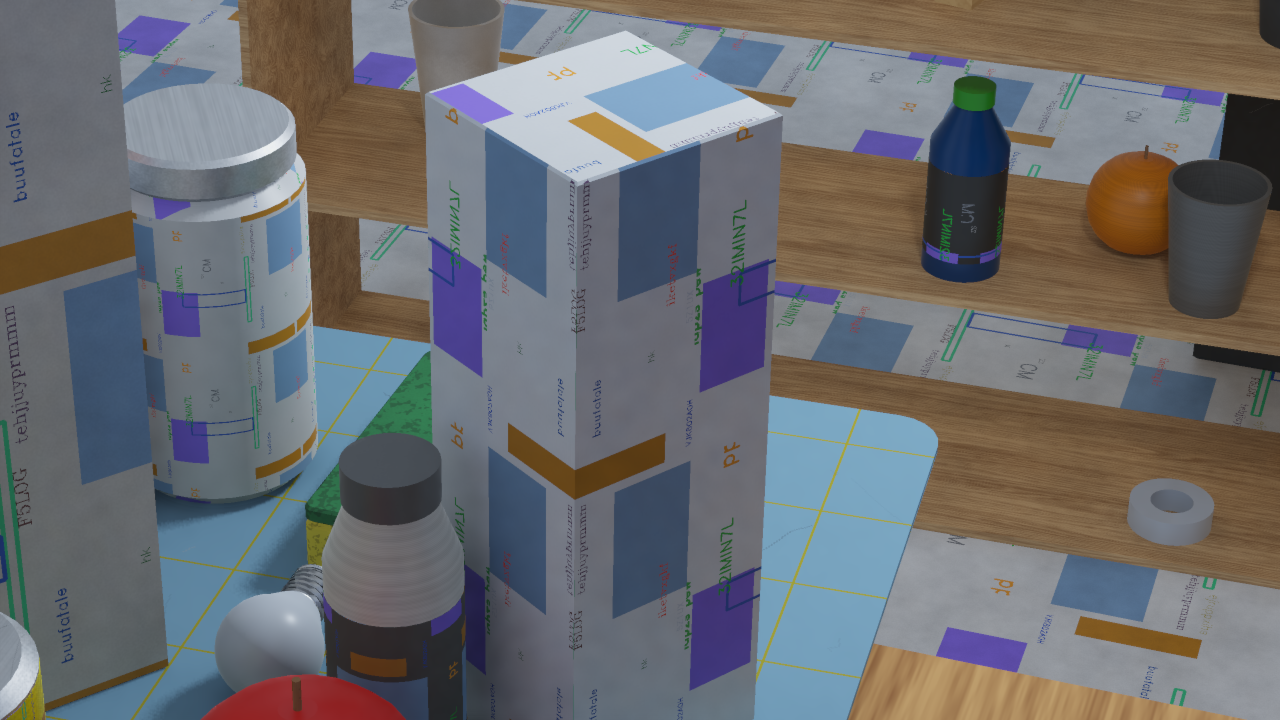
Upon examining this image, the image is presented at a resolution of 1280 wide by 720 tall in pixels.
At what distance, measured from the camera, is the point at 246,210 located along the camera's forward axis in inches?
38.17

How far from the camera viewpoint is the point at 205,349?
3.246 ft

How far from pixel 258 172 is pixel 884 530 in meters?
0.252

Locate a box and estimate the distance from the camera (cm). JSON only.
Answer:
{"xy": [604, 379], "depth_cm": 81.6}

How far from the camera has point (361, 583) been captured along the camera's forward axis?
0.850 metres

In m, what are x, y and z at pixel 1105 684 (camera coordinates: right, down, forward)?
(0.323, 0.225, 2.011)

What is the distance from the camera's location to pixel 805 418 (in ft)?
3.561

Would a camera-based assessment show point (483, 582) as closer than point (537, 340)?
No

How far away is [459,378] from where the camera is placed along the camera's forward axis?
86.0cm

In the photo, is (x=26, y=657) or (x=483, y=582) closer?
(x=26, y=657)

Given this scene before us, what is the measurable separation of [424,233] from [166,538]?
1562 millimetres

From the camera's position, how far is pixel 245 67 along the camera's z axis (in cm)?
213.3

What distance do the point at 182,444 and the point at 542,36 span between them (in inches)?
76.80

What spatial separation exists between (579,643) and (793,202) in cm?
135.7

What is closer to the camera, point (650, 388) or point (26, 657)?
point (26, 657)

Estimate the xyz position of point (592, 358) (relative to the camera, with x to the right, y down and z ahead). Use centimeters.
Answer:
(-1.3, 0.0, 80.9)

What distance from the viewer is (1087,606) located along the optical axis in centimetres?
209.1

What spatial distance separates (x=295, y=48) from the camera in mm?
2217

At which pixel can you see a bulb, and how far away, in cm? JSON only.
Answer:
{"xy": [274, 633], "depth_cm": 91.0}
